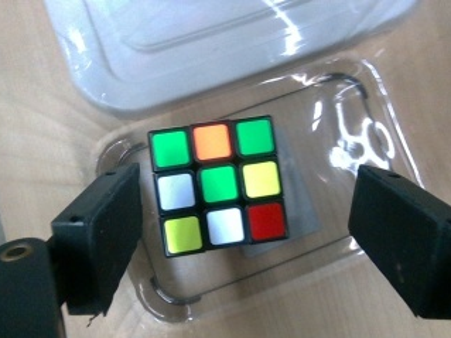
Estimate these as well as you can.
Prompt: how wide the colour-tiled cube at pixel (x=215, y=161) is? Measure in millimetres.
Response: 54 mm.

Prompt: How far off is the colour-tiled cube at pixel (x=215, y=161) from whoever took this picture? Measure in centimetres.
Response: 13.6 cm.

